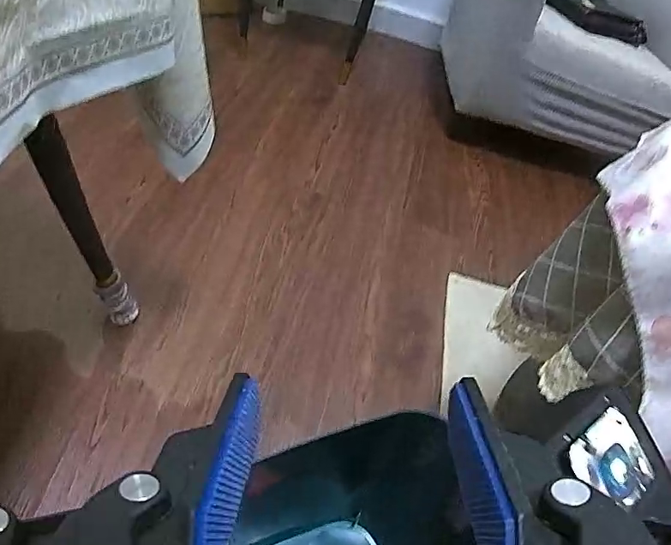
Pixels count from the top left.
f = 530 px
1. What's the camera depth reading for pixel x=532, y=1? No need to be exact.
93 cm.
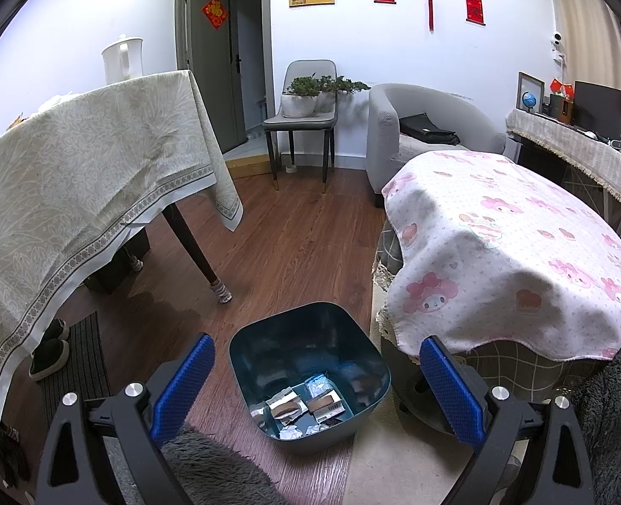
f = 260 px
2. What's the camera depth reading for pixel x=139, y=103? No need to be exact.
34 cm.
